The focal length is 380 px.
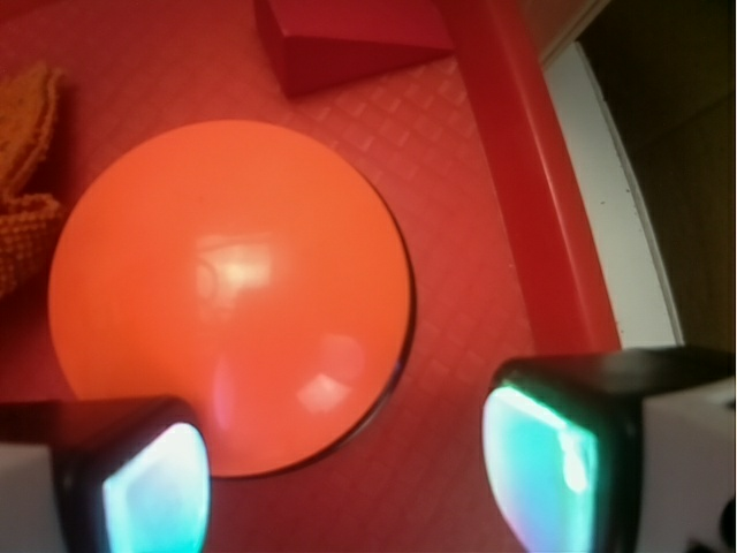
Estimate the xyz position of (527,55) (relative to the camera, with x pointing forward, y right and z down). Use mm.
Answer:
(107, 52, -67)

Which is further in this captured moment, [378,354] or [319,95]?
[319,95]

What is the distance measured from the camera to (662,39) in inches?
4.65

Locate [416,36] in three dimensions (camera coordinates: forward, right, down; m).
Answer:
(0.115, 0.021, -0.077)

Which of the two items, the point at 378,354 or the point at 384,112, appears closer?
the point at 378,354

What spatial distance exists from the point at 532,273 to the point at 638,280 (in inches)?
2.06

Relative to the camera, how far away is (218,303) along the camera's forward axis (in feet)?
0.22

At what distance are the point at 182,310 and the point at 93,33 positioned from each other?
0.364 feet

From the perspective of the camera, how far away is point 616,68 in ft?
0.45

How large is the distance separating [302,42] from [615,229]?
0.12m

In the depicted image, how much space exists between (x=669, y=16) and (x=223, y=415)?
7.17 inches

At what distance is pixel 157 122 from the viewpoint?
0.365 feet

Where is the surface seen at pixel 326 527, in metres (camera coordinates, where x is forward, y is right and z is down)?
(0.101, -0.006, 0.067)

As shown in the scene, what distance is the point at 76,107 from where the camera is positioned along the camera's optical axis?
0.356 ft

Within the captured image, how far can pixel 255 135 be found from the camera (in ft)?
0.25

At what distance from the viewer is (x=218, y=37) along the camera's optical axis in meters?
0.12

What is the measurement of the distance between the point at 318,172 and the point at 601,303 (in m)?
0.08

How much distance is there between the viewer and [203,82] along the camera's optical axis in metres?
0.12

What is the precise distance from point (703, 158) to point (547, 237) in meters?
0.07

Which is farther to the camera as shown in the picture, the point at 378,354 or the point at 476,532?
the point at 476,532

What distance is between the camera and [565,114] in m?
0.14
